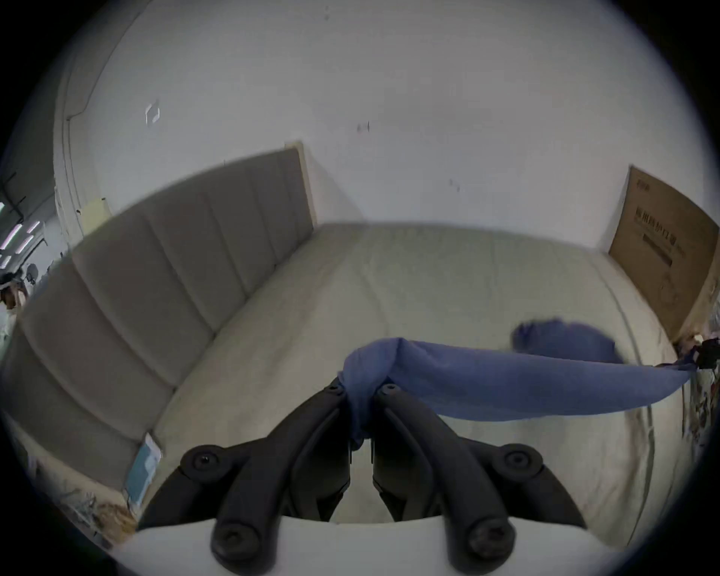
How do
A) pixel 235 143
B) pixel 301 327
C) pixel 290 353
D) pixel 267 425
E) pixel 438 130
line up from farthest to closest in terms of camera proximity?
pixel 235 143
pixel 438 130
pixel 301 327
pixel 290 353
pixel 267 425

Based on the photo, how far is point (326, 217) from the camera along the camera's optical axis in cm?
91.1

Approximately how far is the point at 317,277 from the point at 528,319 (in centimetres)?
51.5

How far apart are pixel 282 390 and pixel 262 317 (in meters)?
0.205

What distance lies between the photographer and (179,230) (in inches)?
12.72

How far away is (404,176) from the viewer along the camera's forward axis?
725 millimetres

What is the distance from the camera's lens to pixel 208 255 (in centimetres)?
40.5

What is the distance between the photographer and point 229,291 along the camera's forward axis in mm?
479

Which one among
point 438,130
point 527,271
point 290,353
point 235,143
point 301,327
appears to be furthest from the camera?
point 235,143

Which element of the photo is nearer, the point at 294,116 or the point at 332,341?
the point at 332,341

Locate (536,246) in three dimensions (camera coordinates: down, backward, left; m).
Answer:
(-0.149, -0.577, -0.620)

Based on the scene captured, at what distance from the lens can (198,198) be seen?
0.356m

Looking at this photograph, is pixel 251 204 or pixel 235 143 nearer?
pixel 251 204

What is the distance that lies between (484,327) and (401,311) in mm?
170

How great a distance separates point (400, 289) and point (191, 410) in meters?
0.503

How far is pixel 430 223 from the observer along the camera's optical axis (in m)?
0.769

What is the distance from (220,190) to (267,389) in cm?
45.7

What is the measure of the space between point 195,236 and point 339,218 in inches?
24.71

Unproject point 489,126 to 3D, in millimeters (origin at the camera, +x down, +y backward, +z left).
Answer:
(-569, -511, -452)

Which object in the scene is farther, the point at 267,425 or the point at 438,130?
the point at 438,130

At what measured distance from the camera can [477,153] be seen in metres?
0.591

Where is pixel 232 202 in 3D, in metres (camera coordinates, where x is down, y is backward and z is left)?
(-0.220, -0.453, 0.326)

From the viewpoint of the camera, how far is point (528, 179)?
1.896ft
